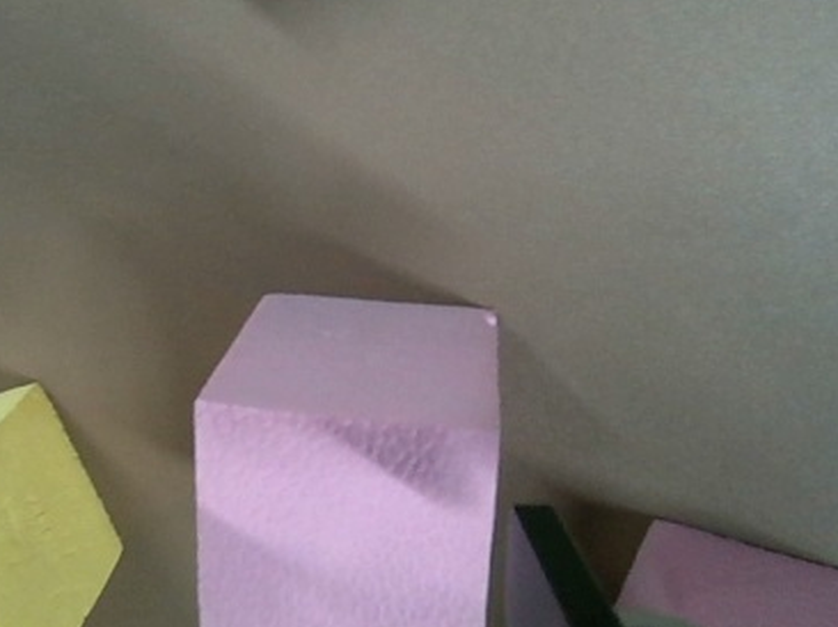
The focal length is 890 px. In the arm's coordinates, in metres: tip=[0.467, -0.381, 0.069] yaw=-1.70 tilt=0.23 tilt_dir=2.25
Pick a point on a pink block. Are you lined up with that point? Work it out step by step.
Pink block: pixel (346, 415)
Going straight down, the gripper lands at: (262, 511)
Offset right in the picture ≈ 0.016 m
Offset up in the picture ≈ 0.021 m
Picture right, in the arm's axes = (cos(yaw), sin(yaw)) = (cos(-1.70), sin(-1.70)) = (-0.129, -0.992)
Picture up, in the arm's axes = (-sin(yaw), cos(yaw)) = (0.992, -0.129)
Move = offset right · picture right + offset up · picture up = 0.016 · (-0.129, -0.992) + 0.021 · (0.992, -0.129) = (0.019, -0.019) m
Goal = tip + move = (0.467, -0.381) + (0.019, -0.019) = (0.486, -0.400) m
Distance to move = √(0.019² + (-0.019)²) = 0.027 m
Lined up (within 0.02 m)? 0.027 ≥ 0.02, so no
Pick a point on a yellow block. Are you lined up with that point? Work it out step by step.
Yellow block: pixel (1, 449)
Going straight down, the gripper lands at: (262, 511)
Offset right in the picture ≈ -0.077 m
Offset up in the picture ≈ -0.013 m (as if seen from straight overhead; perspective puts the point's pixel above the landing spot)
Picture right, in the arm's axes = (cos(yaw), sin(yaw)) = (cos(-1.70), sin(-1.70)) = (-0.129, -0.992)
Picture up, in the arm's axes = (-sin(yaw), cos(yaw)) = (0.992, -0.129)
Move = offset right · picture right + offset up · picture up = -0.077 · (-0.129, -0.992) + (-0.013) · (0.992, -0.129) = (-0.003, 0.078) m
Goal = tip + move = (0.467, -0.381) + (-0.003, 0.078) = (0.464, -0.303) m
Distance to move = √((-0.003)² + 0.078²) = 0.078 m
Lined up (within 0.02 m)? 0.078 ≥ 0.02, so no
